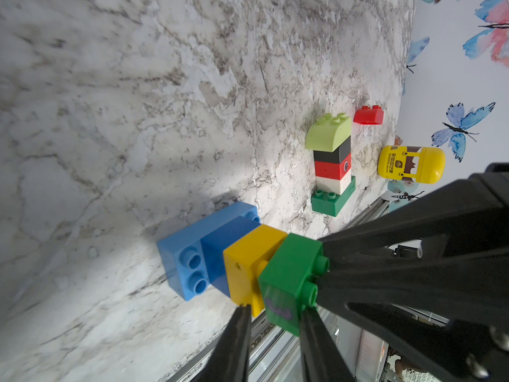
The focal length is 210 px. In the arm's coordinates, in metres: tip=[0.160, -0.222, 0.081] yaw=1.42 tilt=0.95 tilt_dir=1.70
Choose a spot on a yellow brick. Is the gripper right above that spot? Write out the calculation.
Yellow brick: pixel (247, 255)
Going straight down, the gripper lands at: (248, 301)
Gap right in the image ≈ 0.002 m
Gap up in the image ≈ 0.022 m
Image right, in the arm's axes = (cos(yaw), sin(yaw)) = (cos(1.42), sin(1.42)) = (0.150, 0.989)
Image up, in the arm's axes = (-sin(yaw), cos(yaw)) = (-0.989, 0.150)
Move = gap right × image right + gap up × image up = 0.002 × (0.150, 0.989) + 0.022 × (-0.989, 0.150) = (-0.021, 0.005) m
Goal = tip + move = (0.160, -0.222) + (-0.021, 0.005) = (0.139, -0.217) m
Length of the move = √((-0.021)² + 0.005²) = 0.022 m
Lined up (within 0.02 m)? 0.022 ≥ 0.02, so no
